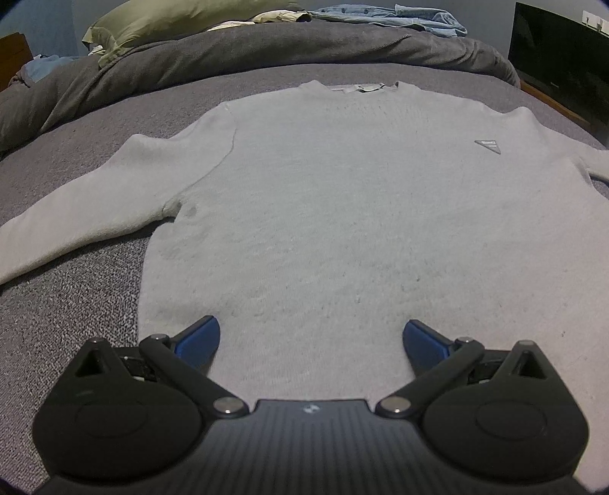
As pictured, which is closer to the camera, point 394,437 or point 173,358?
point 394,437

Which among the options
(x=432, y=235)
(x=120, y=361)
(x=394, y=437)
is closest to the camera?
(x=394, y=437)

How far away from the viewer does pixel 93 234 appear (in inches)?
7.68

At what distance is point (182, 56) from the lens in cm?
49.1

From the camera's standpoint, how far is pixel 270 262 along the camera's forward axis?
173 millimetres

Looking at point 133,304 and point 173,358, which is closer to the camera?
point 173,358

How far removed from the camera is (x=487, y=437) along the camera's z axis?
0.042 m

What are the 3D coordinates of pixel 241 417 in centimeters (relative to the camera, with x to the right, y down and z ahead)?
(-1.7, 3.8, 5.8)

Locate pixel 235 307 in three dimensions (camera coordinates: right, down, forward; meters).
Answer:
(-0.042, 0.028, 0.152)

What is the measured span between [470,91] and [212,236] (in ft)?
2.027

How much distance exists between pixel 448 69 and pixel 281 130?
0.682m

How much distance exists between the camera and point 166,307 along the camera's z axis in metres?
0.151

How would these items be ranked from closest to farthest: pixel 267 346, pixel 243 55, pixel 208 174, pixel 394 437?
pixel 394 437
pixel 267 346
pixel 208 174
pixel 243 55

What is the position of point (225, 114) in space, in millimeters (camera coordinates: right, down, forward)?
(-115, -193, 334)

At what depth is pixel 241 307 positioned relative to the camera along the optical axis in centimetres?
15.2

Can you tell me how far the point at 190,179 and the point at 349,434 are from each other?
0.825 ft

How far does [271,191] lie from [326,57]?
1.837 feet

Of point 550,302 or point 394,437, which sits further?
point 550,302

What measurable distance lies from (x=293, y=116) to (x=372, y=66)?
0.406m

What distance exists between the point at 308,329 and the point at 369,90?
40.9 cm

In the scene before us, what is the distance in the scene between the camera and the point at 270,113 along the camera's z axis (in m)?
0.329

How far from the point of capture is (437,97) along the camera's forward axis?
38.9 cm

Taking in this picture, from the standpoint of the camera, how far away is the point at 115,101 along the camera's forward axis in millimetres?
514
